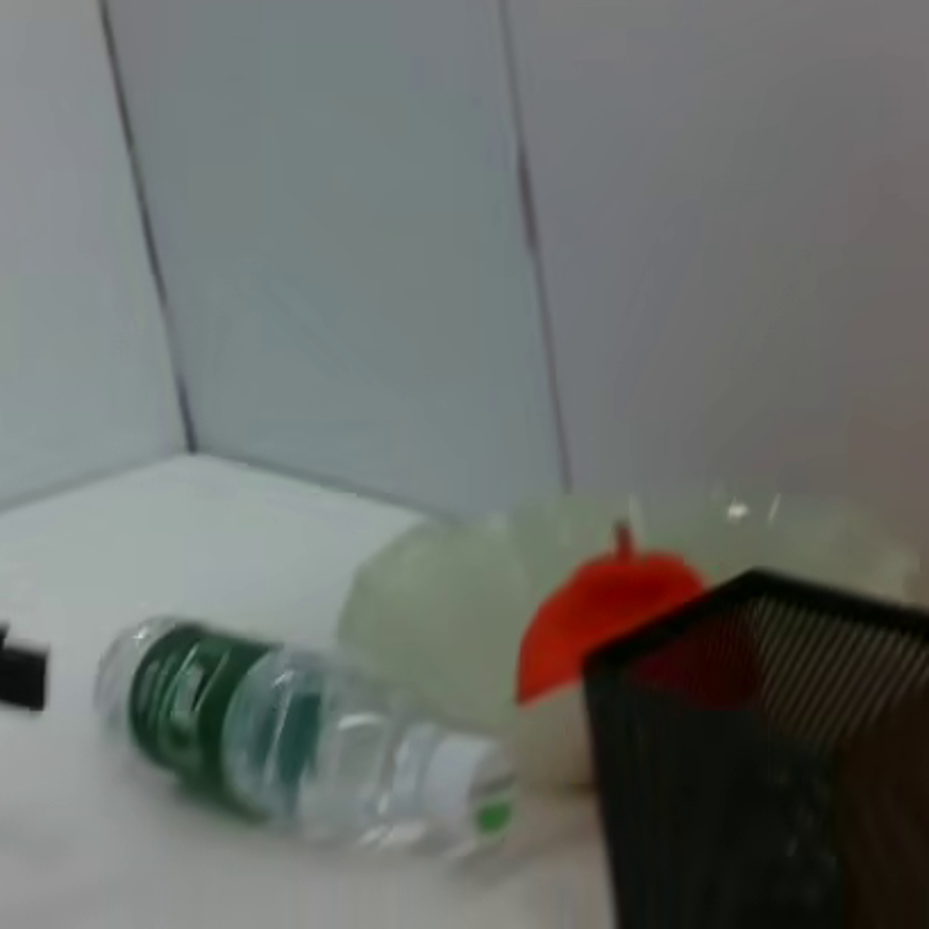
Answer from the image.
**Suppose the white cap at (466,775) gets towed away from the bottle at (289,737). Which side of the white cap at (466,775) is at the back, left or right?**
Left.

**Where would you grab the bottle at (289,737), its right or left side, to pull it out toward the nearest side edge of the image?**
Left.

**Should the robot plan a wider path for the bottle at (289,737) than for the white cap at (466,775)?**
Yes.

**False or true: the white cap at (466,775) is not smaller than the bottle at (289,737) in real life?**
False.

